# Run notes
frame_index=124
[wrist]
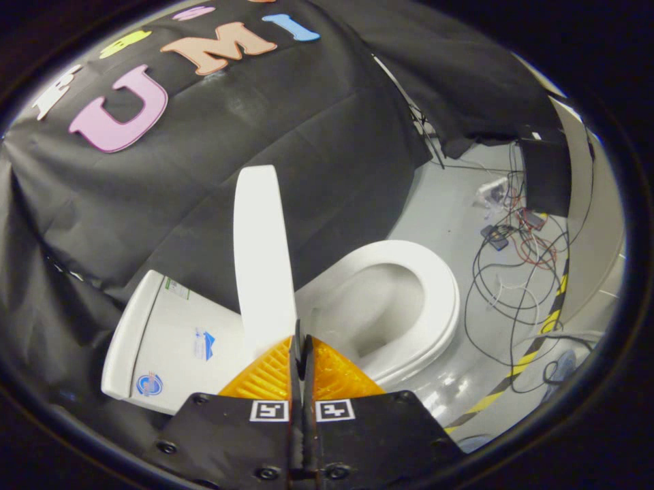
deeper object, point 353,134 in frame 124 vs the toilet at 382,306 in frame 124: point 353,134 in frame 124
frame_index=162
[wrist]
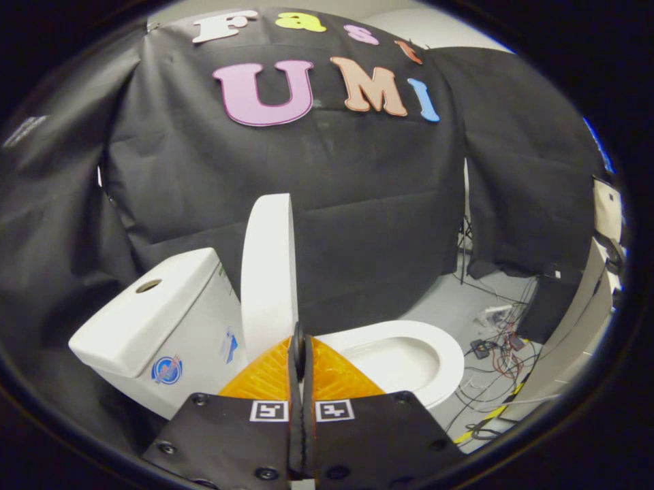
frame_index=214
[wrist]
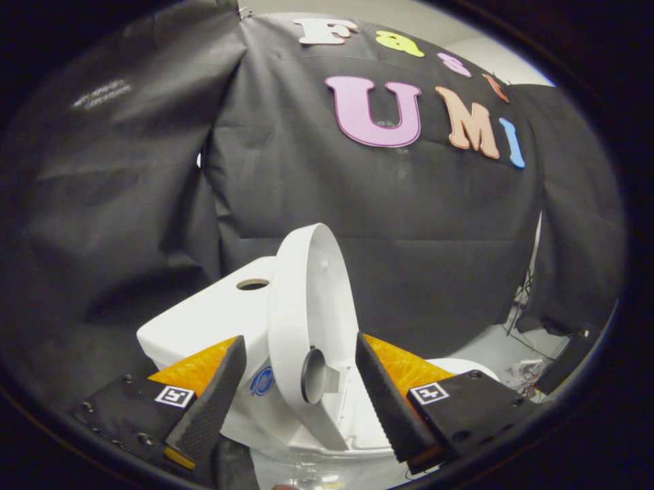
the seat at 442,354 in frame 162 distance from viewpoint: 36.5cm
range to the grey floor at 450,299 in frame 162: 114.1cm
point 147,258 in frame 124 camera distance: 49.7cm
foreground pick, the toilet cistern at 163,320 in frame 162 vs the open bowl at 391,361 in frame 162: the toilet cistern
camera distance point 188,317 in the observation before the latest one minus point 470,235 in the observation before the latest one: -115.4cm
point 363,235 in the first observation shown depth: 91.5cm
